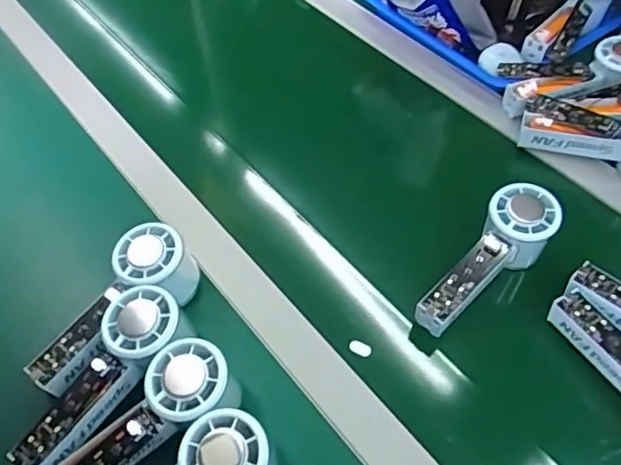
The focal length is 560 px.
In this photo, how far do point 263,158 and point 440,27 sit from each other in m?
0.830

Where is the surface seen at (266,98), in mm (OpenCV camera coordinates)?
(-99, -304, 1272)

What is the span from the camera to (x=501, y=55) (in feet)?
2.046

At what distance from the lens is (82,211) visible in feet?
1.957

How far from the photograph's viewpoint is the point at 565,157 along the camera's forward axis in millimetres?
578

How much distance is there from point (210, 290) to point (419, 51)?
0.405 meters

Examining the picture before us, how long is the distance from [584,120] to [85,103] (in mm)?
538

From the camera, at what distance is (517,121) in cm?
62.2

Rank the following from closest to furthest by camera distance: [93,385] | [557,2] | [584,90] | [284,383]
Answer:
[93,385] < [284,383] < [584,90] < [557,2]

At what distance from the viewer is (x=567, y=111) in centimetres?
56.8

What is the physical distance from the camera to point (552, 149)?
1.889 ft

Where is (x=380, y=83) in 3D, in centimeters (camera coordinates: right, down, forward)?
(9.3, -19.8, 74.5)

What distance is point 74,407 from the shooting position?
1.313 ft

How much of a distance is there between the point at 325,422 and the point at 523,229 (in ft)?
0.743

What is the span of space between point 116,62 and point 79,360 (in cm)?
155.9

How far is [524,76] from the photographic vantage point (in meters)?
0.609

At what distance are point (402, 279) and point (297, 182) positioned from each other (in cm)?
35.9

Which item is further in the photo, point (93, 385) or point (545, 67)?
point (545, 67)

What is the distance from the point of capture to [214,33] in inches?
47.32

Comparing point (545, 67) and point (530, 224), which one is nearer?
point (530, 224)

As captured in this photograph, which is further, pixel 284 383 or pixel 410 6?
pixel 410 6

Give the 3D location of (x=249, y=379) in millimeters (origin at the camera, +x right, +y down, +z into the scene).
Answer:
(-49, 118, 451)

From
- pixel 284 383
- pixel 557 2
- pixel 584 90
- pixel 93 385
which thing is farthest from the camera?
pixel 557 2
